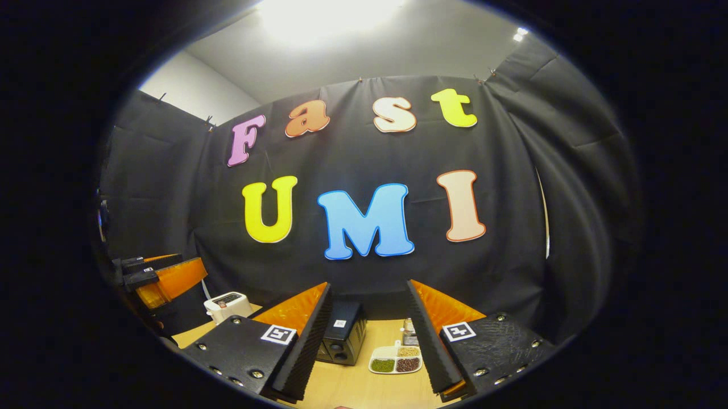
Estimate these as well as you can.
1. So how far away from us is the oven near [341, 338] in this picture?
Estimated at 33.5 centimeters.
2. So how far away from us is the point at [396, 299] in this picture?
Estimated at 61.4 centimeters.
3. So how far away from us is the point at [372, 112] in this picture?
Estimated at 68.5 centimeters.
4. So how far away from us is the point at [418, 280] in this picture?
Estimated at 60.8 centimeters.
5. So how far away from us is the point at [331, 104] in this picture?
Estimated at 71.5 centimeters.
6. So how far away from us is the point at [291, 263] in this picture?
Estimated at 68.4 centimeters.
